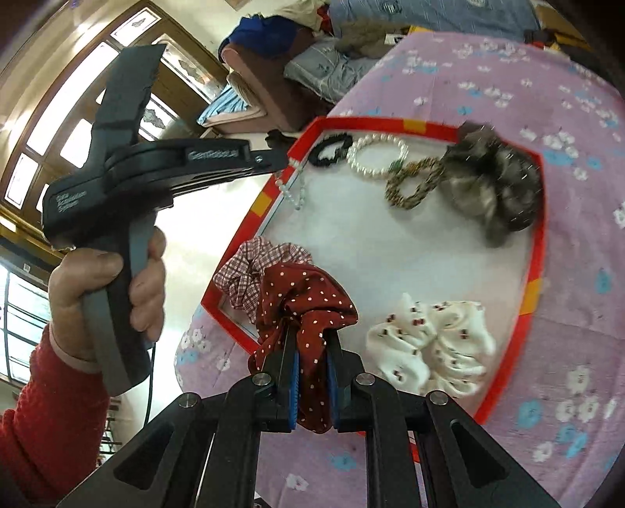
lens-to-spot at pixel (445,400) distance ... 61 mm
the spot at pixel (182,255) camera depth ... 1949 mm
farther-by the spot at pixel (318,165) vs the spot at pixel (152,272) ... 134 mm
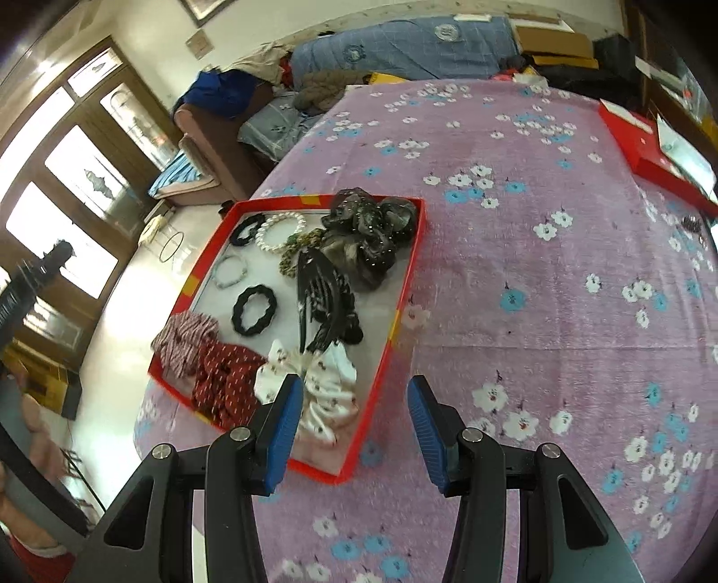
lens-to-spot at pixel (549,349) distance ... 179 mm
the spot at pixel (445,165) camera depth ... 306 mm
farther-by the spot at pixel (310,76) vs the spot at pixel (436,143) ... 935 mm
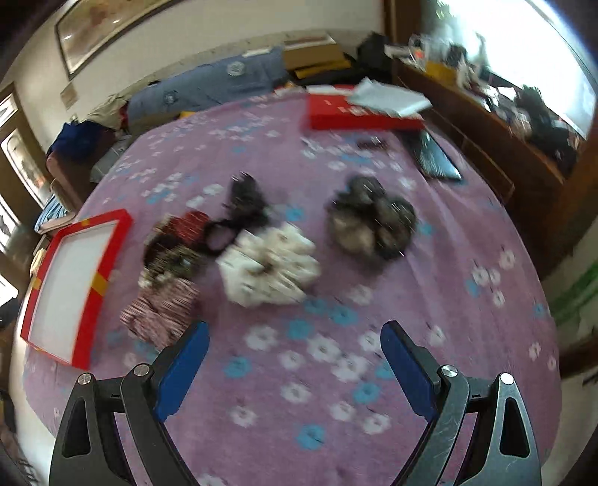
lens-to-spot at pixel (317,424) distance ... 147 mm
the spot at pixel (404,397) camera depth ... 149 mm
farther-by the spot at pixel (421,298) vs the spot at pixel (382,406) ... 47 mm
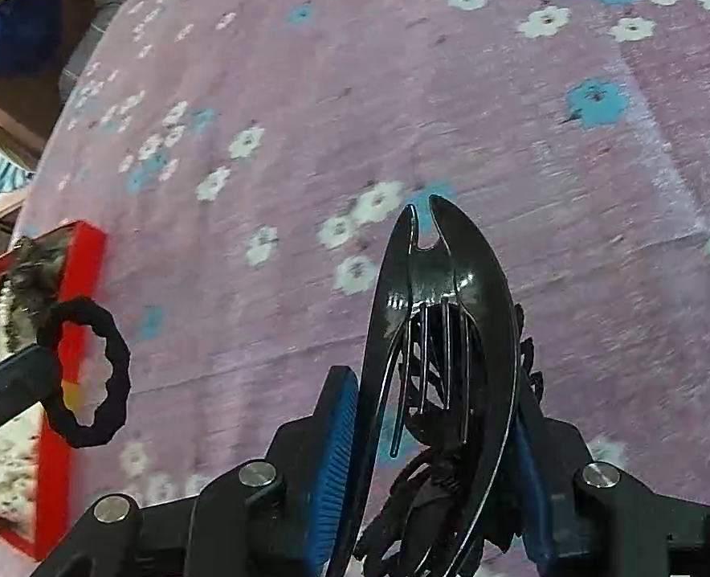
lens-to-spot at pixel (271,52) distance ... 327 mm
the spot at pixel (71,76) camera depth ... 1491 mm
